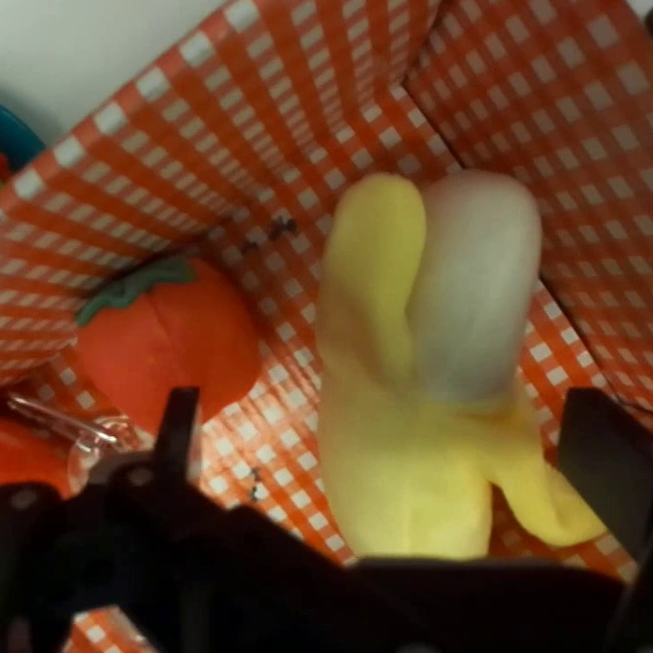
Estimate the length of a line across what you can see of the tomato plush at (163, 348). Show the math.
True size ≈ 5.0 cm
Edge pixels: (94, 383), (247, 306)
Apparent size = sqrt((247 - 94)^2 + (383 - 306)^2) = 171 px
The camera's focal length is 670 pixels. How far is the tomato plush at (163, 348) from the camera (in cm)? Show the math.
Distance = focal length * true size / apparent size = 670 * 5.0 / 171 = 19.6 cm
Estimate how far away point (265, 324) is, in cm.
22.6
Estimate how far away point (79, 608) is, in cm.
11.6
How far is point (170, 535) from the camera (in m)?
0.096
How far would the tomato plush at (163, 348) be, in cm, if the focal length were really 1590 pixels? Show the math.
Distance = focal length * true size / apparent size = 1590 * 5.0 / 171 = 46.5 cm
